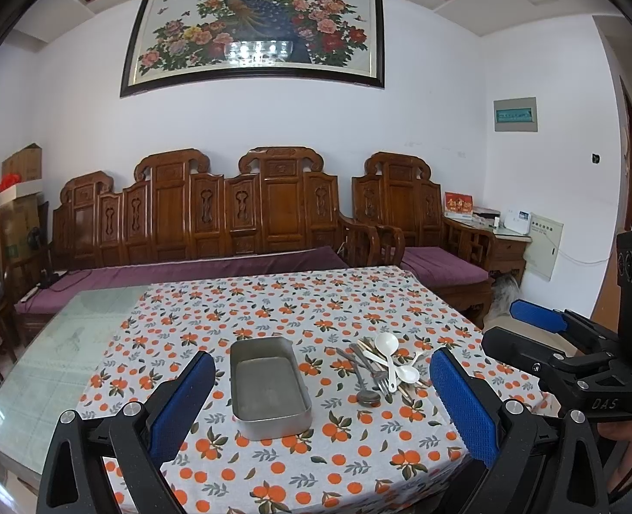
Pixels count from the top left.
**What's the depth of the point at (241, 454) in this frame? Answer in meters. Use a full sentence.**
From the lens, the point at (241, 454) is about 0.30 meters away.

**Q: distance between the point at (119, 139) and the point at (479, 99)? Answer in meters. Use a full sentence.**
The vector from the point at (119, 139) to the point at (479, 99) has a length of 2.83 meters.

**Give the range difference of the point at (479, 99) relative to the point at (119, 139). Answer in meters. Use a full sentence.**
In this image, the point at (479, 99) is behind the point at (119, 139) by roughly 0.42 meters.

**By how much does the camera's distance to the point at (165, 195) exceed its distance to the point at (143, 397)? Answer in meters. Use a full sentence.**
The depth gap between the point at (143, 397) and the farther point at (165, 195) is 1.05 meters.

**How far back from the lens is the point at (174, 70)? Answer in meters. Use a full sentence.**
The distance between the lens and the point at (174, 70) is 1.23 meters.

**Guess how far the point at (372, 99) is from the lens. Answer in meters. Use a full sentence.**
Seen from the camera, the point at (372, 99) lies at a depth of 1.59 meters.

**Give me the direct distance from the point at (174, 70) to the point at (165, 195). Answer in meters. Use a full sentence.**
The point at (174, 70) and the point at (165, 195) are 0.86 meters apart.

